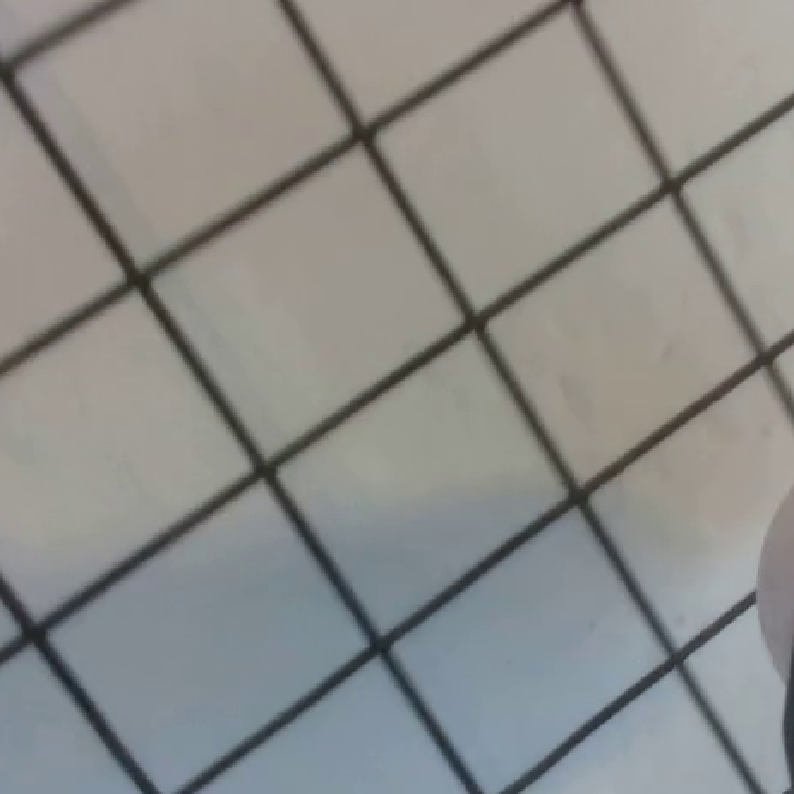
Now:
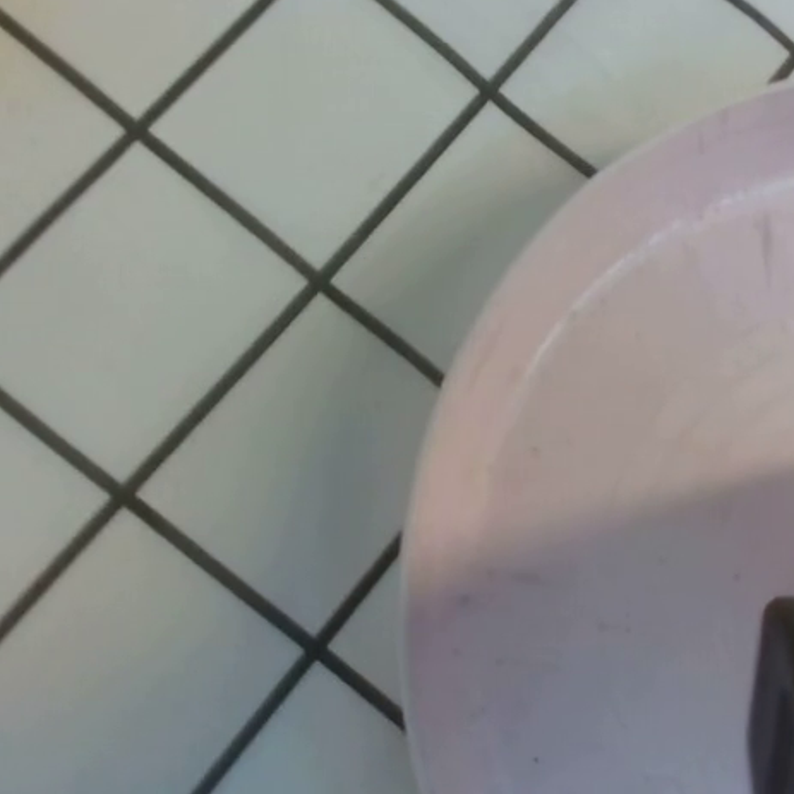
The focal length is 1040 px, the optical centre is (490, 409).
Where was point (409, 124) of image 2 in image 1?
out of view
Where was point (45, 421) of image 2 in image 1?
out of view
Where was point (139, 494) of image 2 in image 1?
out of view
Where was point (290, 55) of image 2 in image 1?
out of view
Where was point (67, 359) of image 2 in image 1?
out of view
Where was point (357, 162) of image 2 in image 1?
out of view
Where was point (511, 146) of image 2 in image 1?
out of view
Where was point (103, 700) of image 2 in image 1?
out of view
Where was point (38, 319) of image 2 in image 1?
out of view
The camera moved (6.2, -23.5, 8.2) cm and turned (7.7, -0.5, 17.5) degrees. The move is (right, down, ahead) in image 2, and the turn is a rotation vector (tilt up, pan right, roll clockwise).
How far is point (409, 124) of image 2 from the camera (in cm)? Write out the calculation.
Match in image 1: out of view, so can't triangulate
Depth by eye: about 22.1 cm
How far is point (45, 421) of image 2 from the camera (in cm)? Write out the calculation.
Match in image 1: out of view, so can't triangulate
Depth by eye: about 19.5 cm
